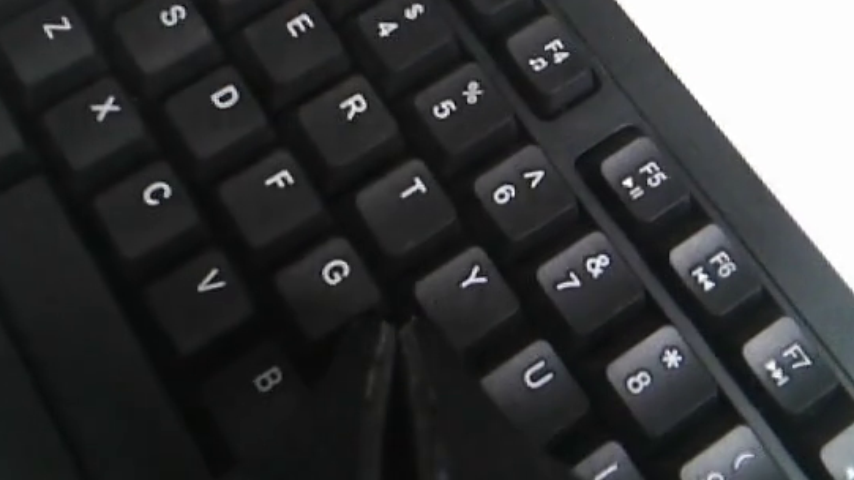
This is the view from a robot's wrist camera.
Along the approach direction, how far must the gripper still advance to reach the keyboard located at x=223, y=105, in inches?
Approx. 1.4 in

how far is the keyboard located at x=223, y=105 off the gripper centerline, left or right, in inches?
Left 1.2 in

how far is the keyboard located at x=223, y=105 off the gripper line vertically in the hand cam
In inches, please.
Up 1.6 in

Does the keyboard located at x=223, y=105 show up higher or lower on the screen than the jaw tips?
Higher

